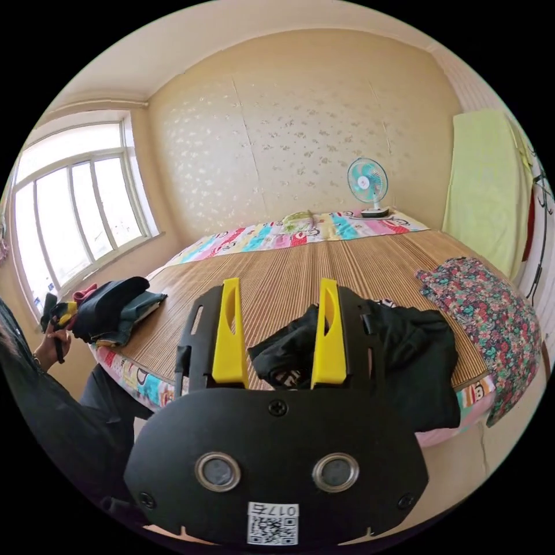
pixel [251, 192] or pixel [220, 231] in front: Pixel [251, 192]
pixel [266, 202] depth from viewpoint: 5 feet
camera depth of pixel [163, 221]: 6 feet
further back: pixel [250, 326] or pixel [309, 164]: Pixel [309, 164]
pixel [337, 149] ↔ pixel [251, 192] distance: 3 feet
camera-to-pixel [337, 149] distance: 4 feet
